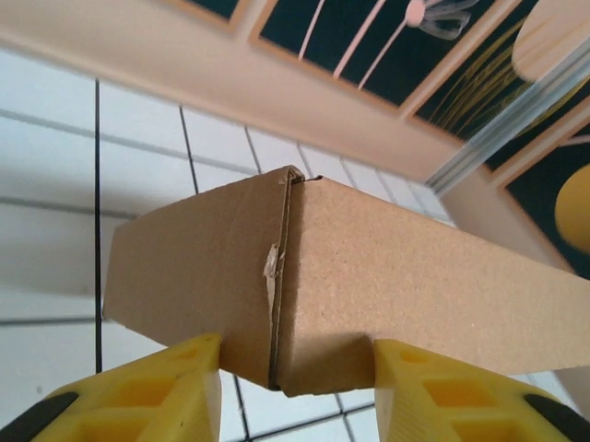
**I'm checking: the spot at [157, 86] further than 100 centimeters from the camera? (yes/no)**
No

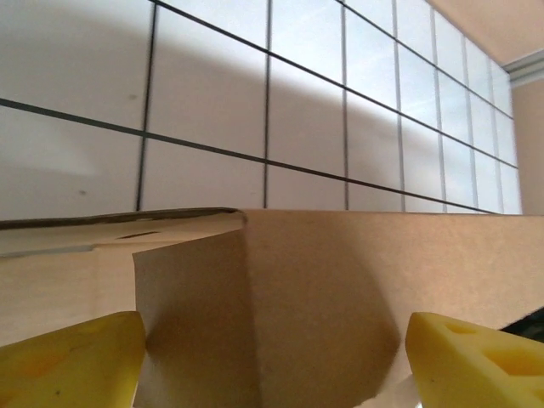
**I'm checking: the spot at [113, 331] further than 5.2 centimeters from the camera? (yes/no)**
Yes

